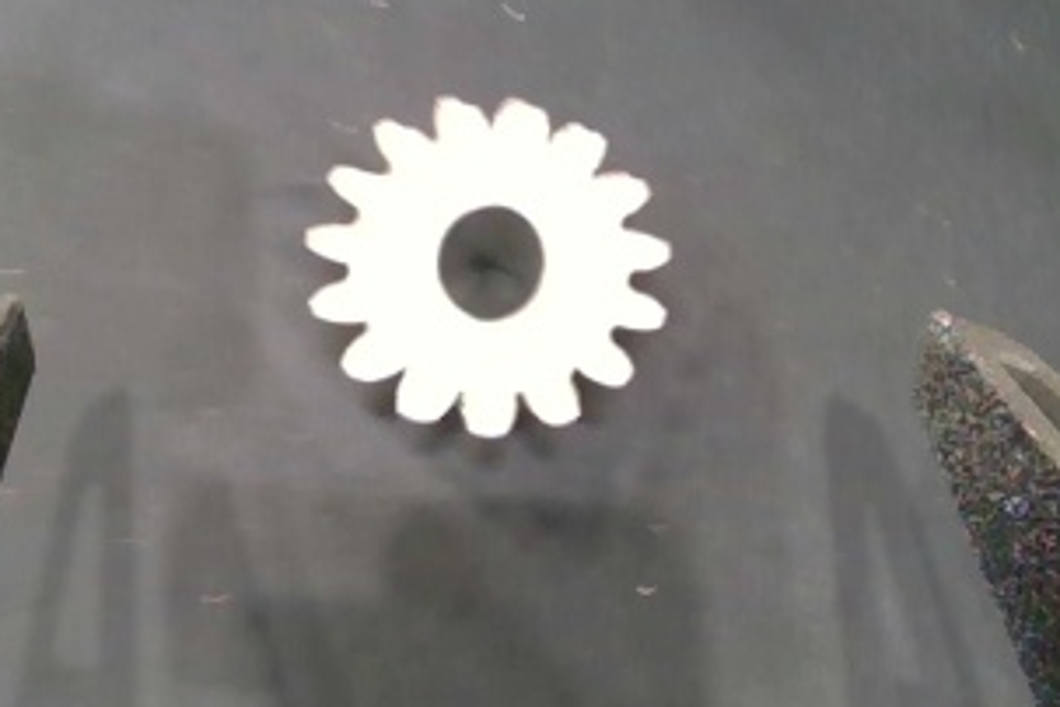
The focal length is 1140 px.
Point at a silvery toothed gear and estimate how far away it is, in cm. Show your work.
Location: (498, 176)
Opposite edges: (480, 435), (496, 117)
Span in the image = sqrt((496 - 480)^2 + (435 - 117)^2) = 318 px
Physical span ≈ 4.0 cm
Depth = focal length * physical span / span in the image = 1140 * 4.0 / 318 = 14.3 cm
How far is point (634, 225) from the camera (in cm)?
16.4
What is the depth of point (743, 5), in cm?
17.0
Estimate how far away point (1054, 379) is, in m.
0.11
